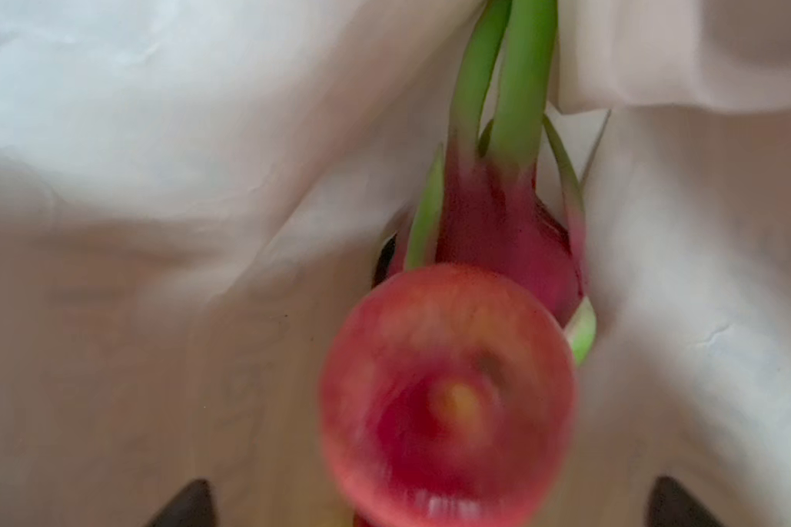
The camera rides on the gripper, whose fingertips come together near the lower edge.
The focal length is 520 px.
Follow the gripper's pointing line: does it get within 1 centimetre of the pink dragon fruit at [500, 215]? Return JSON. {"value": false}
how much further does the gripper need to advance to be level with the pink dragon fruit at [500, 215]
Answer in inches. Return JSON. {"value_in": 4.3}
